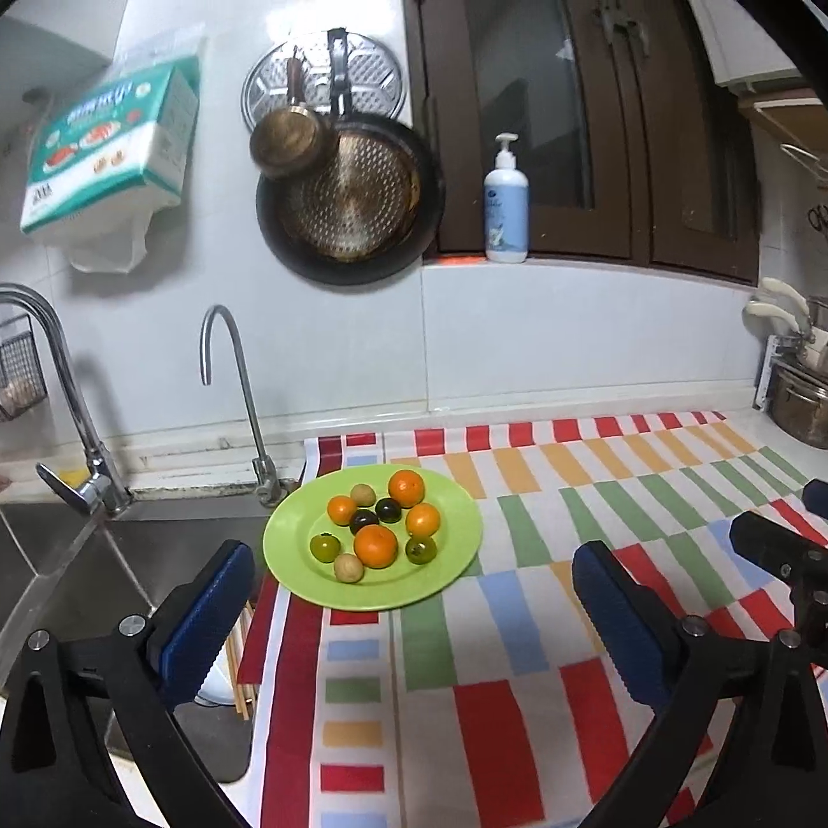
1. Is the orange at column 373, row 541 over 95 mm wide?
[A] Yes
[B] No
B
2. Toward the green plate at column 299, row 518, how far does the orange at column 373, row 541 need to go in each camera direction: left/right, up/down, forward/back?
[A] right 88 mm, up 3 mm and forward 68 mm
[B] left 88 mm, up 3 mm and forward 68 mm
B
